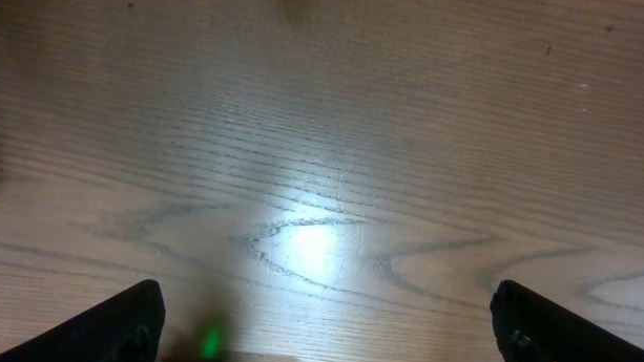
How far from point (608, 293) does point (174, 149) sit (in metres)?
0.397

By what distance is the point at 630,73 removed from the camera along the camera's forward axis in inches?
8.90

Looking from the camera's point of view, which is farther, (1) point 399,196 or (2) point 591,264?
(2) point 591,264

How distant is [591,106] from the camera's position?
0.235 meters

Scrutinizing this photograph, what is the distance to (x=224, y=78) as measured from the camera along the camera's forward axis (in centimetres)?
22.1

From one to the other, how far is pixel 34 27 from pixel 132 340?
0.221 metres

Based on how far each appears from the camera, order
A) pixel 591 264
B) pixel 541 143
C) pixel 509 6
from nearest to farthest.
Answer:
1. pixel 509 6
2. pixel 541 143
3. pixel 591 264

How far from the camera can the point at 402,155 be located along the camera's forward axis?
9.76 inches

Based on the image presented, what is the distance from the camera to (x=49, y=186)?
0.251m

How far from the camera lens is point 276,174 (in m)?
0.252

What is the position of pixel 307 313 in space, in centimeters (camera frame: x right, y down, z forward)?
(-1.4, 12.1, 31.2)

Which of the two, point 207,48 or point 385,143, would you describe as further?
point 385,143

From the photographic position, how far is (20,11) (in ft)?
0.663

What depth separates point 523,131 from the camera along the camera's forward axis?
24.2 cm

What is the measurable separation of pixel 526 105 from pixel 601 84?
0.051 meters

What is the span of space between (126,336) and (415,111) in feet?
0.681

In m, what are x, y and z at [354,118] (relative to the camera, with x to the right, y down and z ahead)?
(0.022, -0.043, 0.235)

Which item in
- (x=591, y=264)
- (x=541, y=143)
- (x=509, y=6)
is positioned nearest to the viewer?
(x=509, y=6)

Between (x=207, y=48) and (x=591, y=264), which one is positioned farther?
(x=591, y=264)

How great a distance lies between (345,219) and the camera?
270 mm

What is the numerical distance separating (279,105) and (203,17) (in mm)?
70

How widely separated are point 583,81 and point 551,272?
16.7cm

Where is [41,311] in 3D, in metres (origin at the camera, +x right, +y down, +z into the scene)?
(-0.250, 0.116, 0.303)
